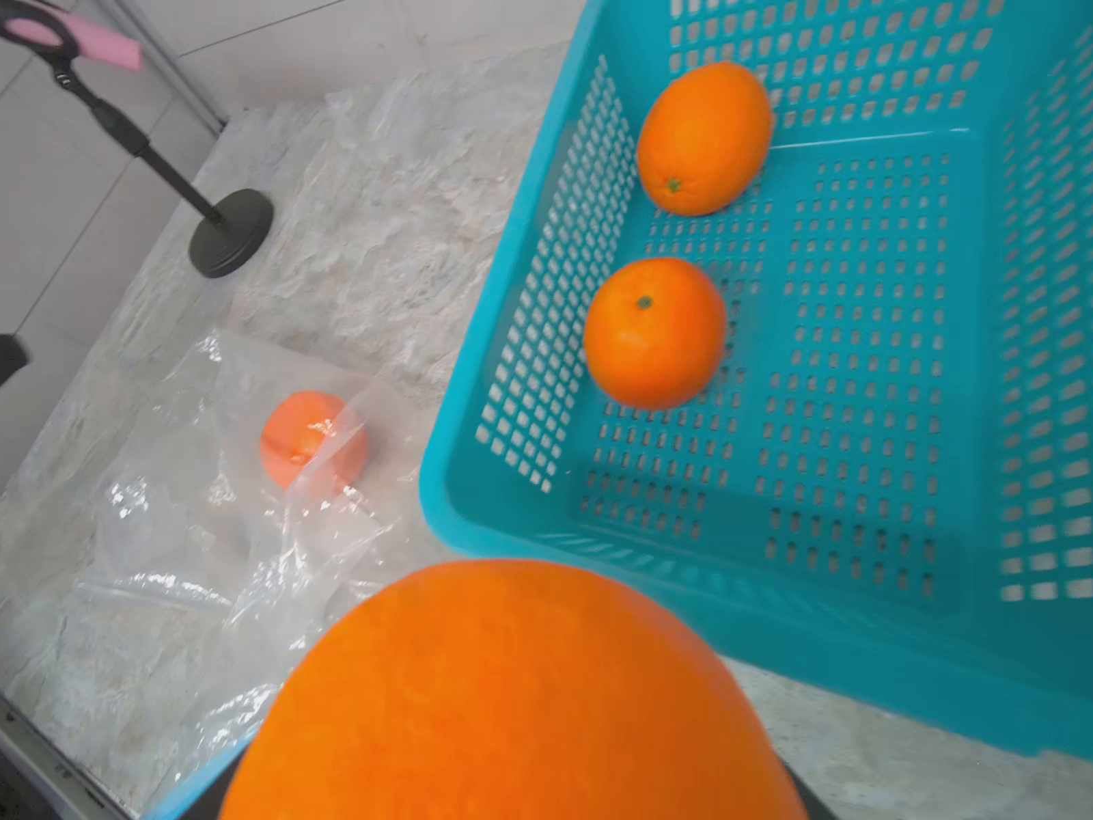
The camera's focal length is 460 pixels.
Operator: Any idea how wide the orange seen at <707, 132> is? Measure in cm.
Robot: 7.4 centimetres
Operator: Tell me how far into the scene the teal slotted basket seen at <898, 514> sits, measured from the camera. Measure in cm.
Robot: 22.3 centimetres
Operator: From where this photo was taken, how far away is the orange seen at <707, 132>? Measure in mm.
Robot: 267 millimetres
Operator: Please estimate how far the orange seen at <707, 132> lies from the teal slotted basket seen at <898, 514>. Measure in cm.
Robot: 21.7 centimetres
